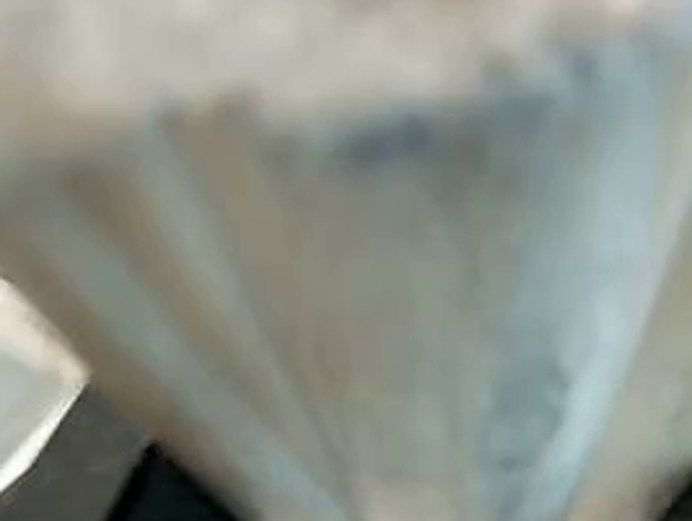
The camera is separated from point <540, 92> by 3.9 cm.
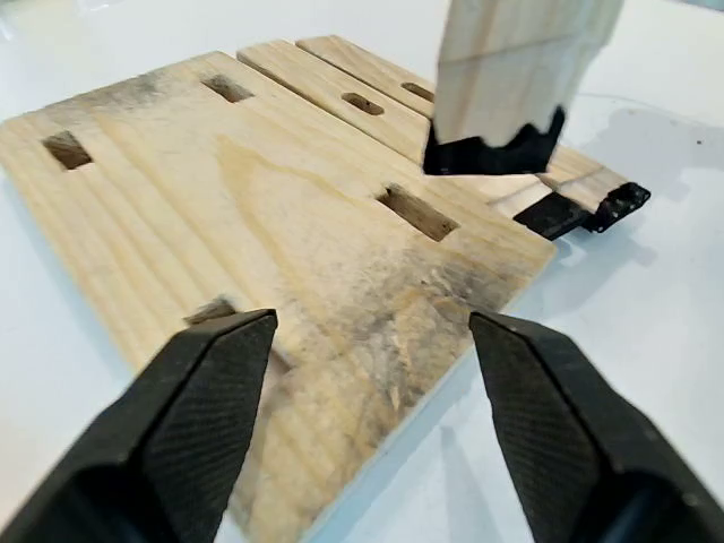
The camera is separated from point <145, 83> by 18.8 cm.
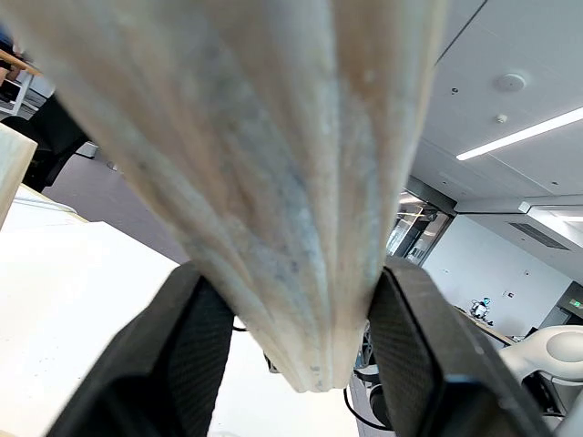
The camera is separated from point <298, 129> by 4.2 cm.
